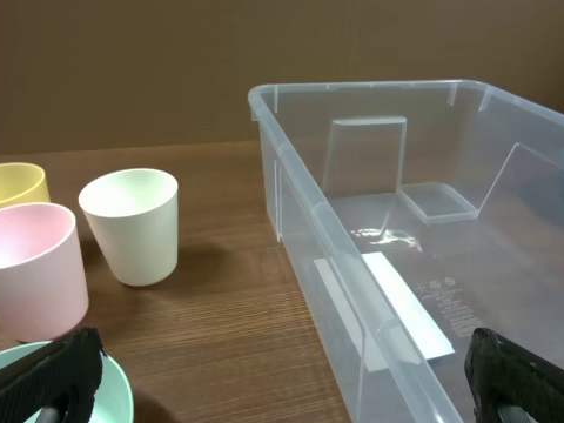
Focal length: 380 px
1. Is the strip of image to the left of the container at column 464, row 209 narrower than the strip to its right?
no
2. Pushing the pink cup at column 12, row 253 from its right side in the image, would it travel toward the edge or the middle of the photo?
the edge
